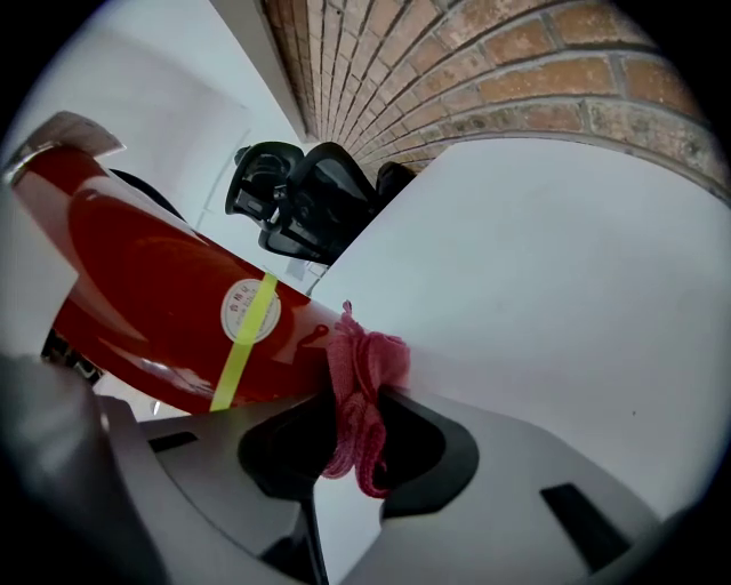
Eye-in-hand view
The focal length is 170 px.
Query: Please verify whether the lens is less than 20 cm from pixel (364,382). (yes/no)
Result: Yes.
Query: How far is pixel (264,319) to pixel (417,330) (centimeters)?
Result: 15.4 cm.
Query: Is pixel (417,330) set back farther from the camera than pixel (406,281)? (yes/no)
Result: No.
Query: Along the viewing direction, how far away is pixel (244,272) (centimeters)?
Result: 9.9 cm.
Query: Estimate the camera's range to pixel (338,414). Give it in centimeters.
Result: 8.9 cm.
